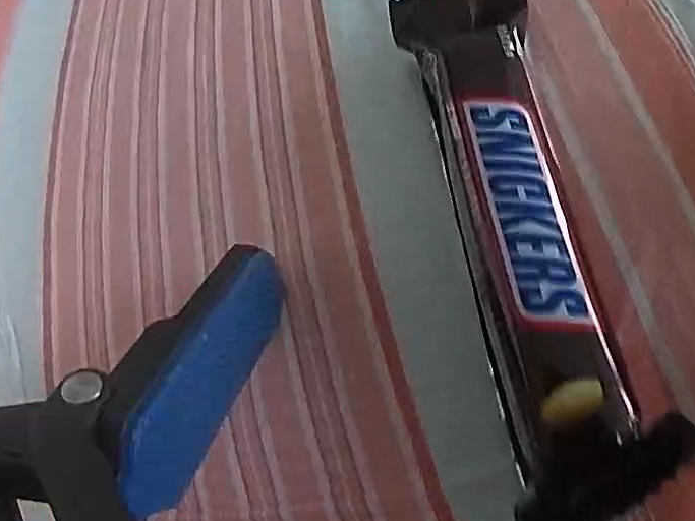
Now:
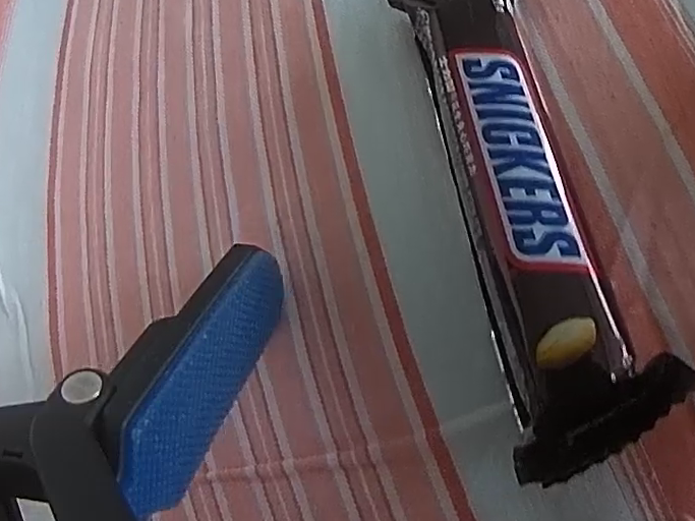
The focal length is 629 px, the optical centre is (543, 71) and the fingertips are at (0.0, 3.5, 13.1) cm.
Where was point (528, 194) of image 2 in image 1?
[536, 250]
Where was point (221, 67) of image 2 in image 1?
[222, 93]
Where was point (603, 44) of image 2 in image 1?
[614, 87]
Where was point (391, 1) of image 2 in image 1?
[397, 41]
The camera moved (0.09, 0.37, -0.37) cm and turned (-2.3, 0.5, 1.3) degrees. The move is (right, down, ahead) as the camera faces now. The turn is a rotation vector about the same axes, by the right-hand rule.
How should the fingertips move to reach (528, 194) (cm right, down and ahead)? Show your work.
Same point in image 1: (536, 250)
Lens distortion: too large to triangulate
Depth ≈ 10.3 cm
Right of the camera = (x - centre x) × depth / focal length = (528 - 543) × 10.3 / 629 = -0.2 cm
Down from the camera = (y - centre y) × depth / focal length = (194 - 71) × 10.3 / 629 = 2.0 cm
From the fingertips = (right, down, depth) - fingertips = (-0.2, 2.0, 10.3) - (0.0, 3.5, 13.1) = (-0.2, -1.5, -2.8) cm
Between the fingers? no
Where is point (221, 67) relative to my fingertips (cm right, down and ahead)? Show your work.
Same point in image 1: (222, 93)
Lens distortion: too large to triangulate
Depth ≈ 14.0 cm
Right of the camera ≈ -7.9 cm
Down from the camera ≈ -0.1 cm
From the fingertips = (right, down, depth) - fingertips = (-7.9, -0.1, 14.0) - (0.0, 3.5, 13.1) = (-7.9, -3.6, 0.9) cm
Between the fingers? no
